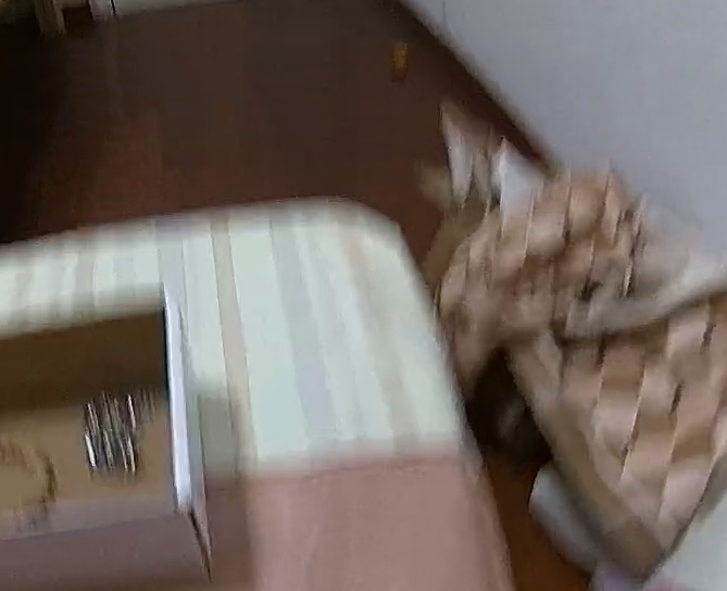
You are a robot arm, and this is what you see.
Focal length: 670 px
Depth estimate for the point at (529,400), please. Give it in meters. 0.702
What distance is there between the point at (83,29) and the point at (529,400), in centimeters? 198.6
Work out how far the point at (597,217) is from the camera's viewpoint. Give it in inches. 29.7
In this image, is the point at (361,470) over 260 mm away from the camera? Yes.
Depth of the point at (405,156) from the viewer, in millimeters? 1391
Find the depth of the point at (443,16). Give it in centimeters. 167.9
